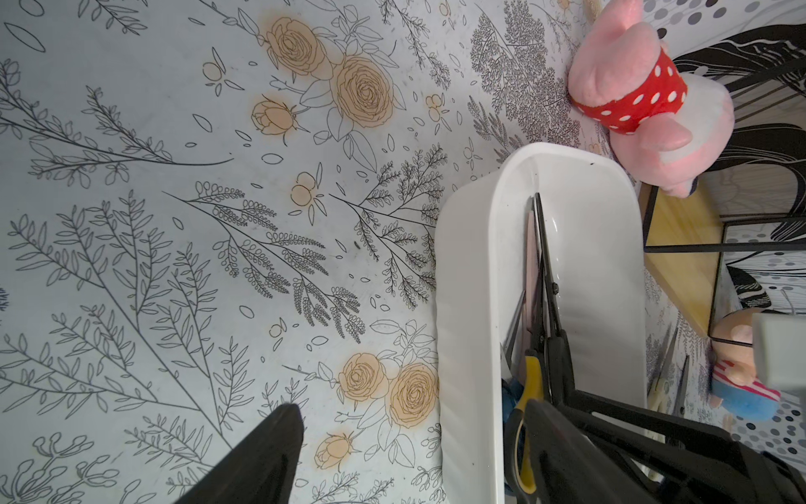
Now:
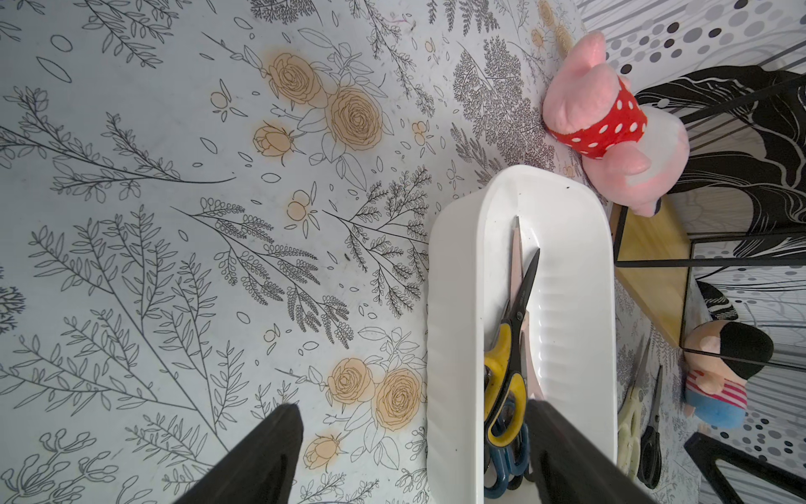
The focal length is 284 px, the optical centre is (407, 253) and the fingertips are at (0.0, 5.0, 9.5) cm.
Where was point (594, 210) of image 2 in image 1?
[624, 190]
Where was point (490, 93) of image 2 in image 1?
[510, 62]
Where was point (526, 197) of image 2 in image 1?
[545, 178]
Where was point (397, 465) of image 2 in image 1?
[413, 463]
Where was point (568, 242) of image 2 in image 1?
[593, 227]
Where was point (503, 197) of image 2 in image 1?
[518, 178]
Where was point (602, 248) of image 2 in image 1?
[630, 232]
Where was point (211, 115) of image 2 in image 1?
[204, 88]
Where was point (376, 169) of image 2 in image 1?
[387, 148]
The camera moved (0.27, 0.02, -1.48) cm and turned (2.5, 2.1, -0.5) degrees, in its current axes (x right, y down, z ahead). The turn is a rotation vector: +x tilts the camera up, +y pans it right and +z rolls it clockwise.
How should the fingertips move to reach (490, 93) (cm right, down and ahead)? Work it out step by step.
In image 1: (510, 62)
Lens distortion: small
Corrected for the turn = (510, 62) rotated by (-2.5, -2.1, 0.5) degrees = (497, 83)
Parallax in y = 83 - 93 = -10 px
Pixels from centre = 83 - 253 = -170 px
Depth = (focal length * move down - pixels from centre * move ahead) / parallax = (284 * 0.02 - (-170) * (-1.48)) / (-10) = (5.68 - 251.6) / (-10) = -245.92 / (-10) = 24.6 cm
Right of the camera ~ 7.1 cm
Down from the camera ~ -13.0 cm
From the fingertips = (right, down, depth) - fingertips = (7.1, -13.0, 24.6) - (0.0, 5.0, 9.5) = (7.1, -18.0, 15.1) cm
Between the fingers? no
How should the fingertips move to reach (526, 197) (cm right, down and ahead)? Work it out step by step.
In image 1: (545, 178)
Lens distortion: small
Corrected for the turn = (545, 178) rotated by (-2.5, -2.1, 0.5) degrees = (532, 193)
Parallax in x = 532 - 526 = 6 px, too small to triangulate
Depth by eye ~ 22.9 cm
Right of the camera ~ 9.5 cm
Down from the camera ~ -4.2 cm
From the fingertips = (right, down, depth) - fingertips = (9.5, -4.2, 22.9) - (0.0, 5.0, 9.5) = (9.5, -9.2, 13.4) cm
Between the fingers? no
